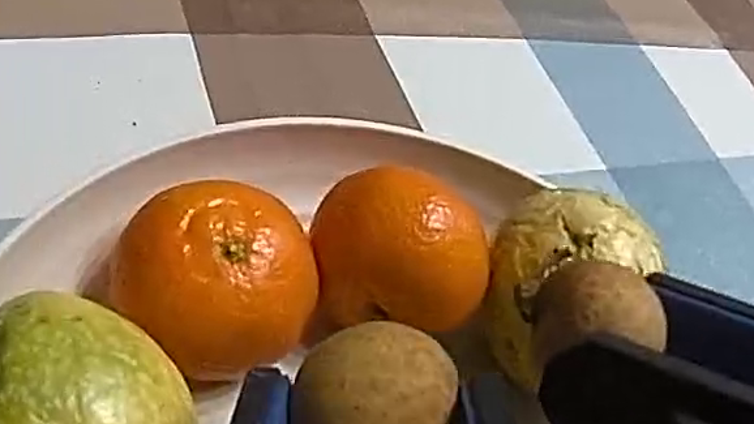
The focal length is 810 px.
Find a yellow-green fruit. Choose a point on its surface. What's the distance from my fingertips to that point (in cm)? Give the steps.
Where the fingertips would meet: at (373, 396), depth ≈ 13.1 cm
Yellow-green fruit: at (558, 225), depth ≈ 17.5 cm
Ahead = object depth − fingertip depth = 17.5 − 13.1 = 4.4 cm
Right of the fingertips ≈ 4.1 cm
Down from the fingertips ≈ -2.6 cm
Straight-line distance = √(ahead² + right² + down²) = √(4.4² + 4.1² + (-2.6)²) = 6.6 cm
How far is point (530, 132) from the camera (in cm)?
26.7
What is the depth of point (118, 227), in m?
0.17
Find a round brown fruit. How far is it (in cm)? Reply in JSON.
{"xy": [377, 390], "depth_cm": 11.4}
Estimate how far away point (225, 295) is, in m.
0.15
